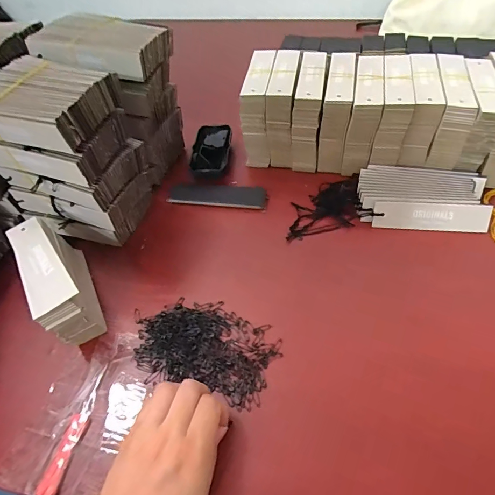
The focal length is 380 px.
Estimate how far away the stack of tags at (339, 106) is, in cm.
51.3
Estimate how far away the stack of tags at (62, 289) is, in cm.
38.0
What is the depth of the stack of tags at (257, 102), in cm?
53.6
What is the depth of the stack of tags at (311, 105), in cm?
52.4
